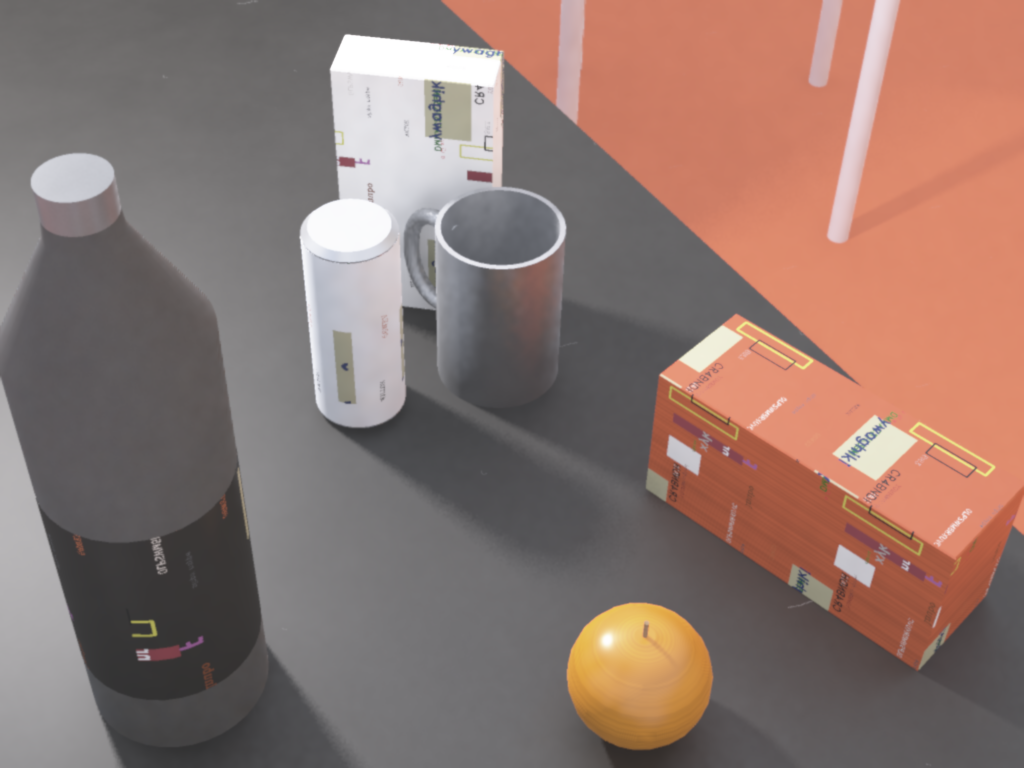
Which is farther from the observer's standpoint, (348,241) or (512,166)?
(512,166)

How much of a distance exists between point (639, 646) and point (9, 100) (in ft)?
2.248

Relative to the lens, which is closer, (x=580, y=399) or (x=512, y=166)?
(x=580, y=399)

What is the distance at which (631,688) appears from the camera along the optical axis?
72.3cm

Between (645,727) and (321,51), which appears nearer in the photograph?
(645,727)

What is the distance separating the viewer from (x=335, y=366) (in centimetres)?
87.9

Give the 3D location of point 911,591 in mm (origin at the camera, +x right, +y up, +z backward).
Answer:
(198, -103, -771)

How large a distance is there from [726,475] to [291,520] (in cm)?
24.1

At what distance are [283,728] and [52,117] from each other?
0.561 meters

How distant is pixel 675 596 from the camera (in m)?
0.832

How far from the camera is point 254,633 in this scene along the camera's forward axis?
751 millimetres

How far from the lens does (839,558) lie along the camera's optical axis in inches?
31.38

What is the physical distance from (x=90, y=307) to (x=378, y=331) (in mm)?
290

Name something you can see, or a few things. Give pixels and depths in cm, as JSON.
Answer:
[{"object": "box", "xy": [416, 130], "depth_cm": 89.6}]

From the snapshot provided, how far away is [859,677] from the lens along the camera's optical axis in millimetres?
797

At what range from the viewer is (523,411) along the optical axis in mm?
929

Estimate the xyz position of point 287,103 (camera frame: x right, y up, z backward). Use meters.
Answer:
(-0.166, 0.207, -1.152)

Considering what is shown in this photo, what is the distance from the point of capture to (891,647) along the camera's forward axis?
31.68 inches
